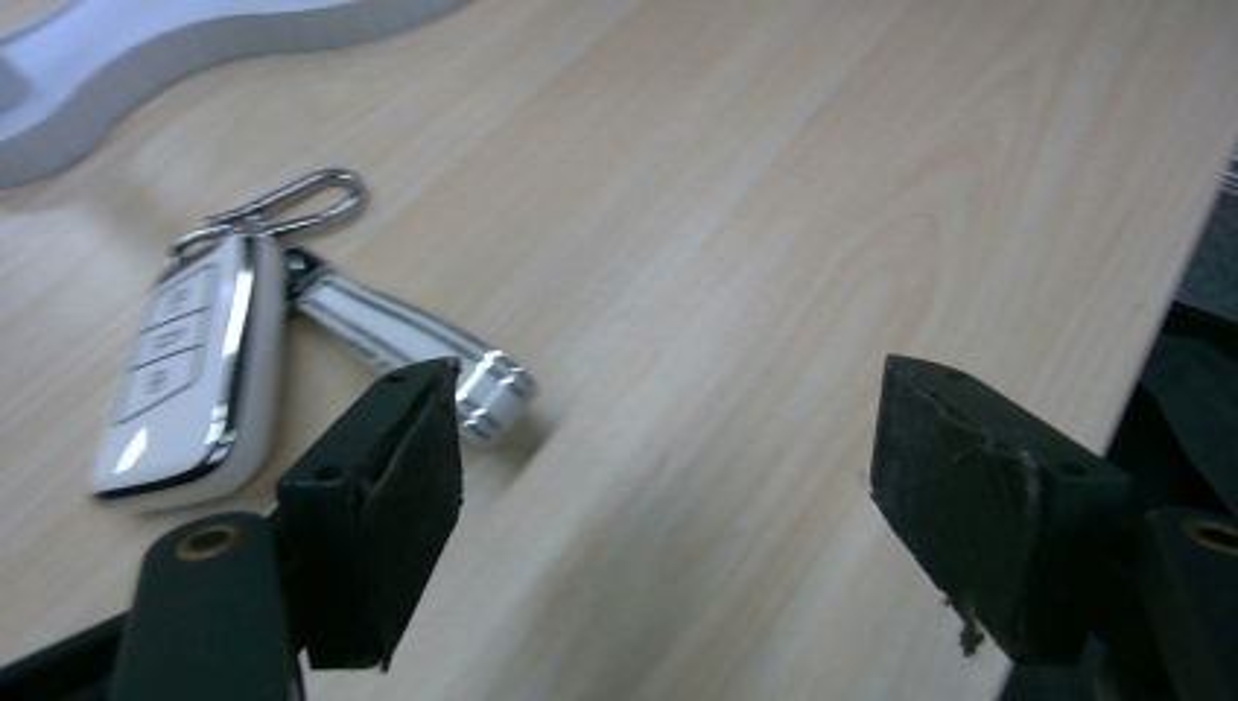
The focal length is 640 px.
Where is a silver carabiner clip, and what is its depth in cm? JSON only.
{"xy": [246, 220], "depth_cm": 19.1}
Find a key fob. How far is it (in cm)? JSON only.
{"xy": [188, 436], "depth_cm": 13.6}
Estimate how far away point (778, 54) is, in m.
0.22
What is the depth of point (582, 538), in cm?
14.2
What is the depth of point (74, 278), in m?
0.18
